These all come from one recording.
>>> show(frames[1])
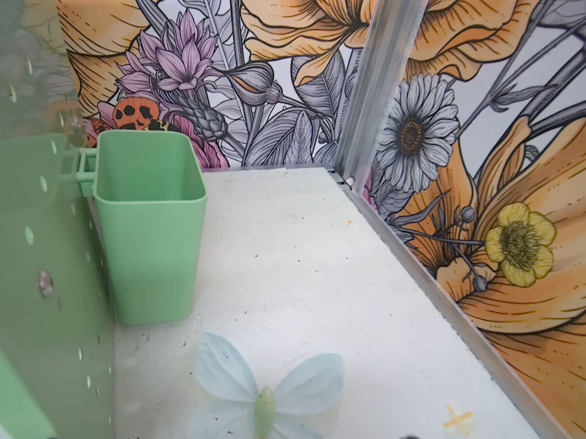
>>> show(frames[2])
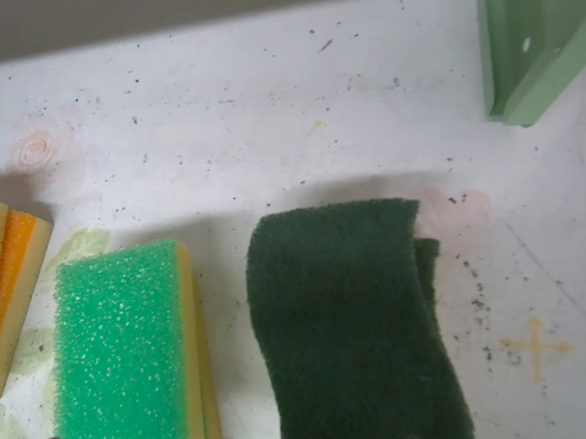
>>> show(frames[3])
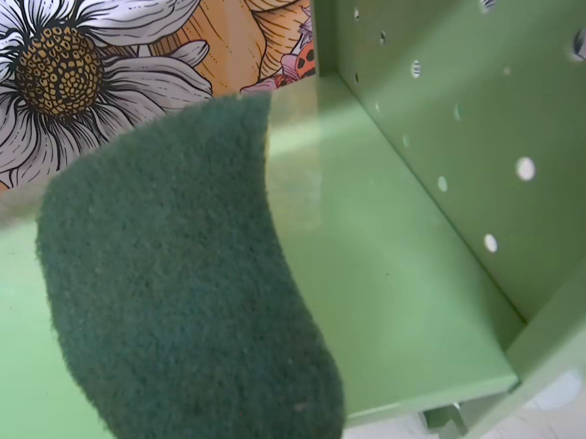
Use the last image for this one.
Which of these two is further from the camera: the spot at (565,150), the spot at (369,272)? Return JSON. {"value": "spot at (369,272)"}
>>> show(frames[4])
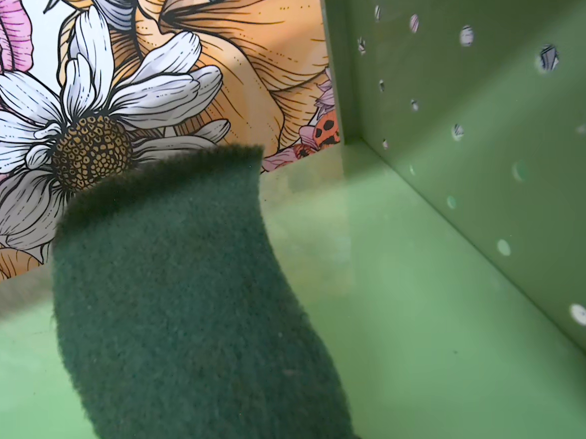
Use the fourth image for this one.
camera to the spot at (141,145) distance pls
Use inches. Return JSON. {"value_in": 14.7}
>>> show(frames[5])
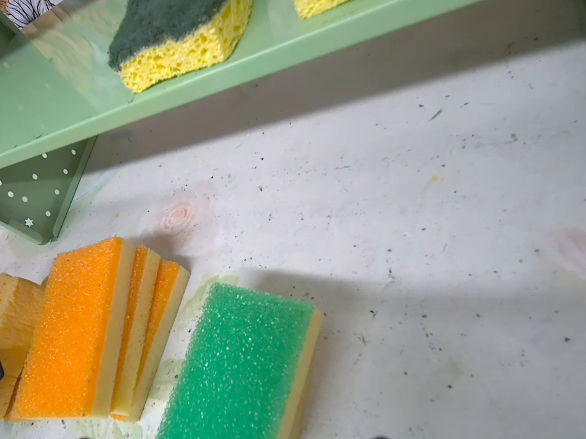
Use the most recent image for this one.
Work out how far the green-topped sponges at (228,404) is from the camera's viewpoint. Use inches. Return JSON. {"value_in": 6.5}
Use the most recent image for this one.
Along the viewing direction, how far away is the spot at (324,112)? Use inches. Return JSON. {"value_in": 12.2}
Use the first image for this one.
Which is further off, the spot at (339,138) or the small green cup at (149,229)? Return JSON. {"value": "spot at (339,138)"}
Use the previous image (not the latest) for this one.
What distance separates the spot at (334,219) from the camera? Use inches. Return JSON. {"value_in": 7.2}
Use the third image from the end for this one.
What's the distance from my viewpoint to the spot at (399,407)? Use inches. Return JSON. {"value_in": 4.2}
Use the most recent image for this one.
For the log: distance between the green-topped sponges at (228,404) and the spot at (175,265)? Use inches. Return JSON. {"value_in": 4.9}
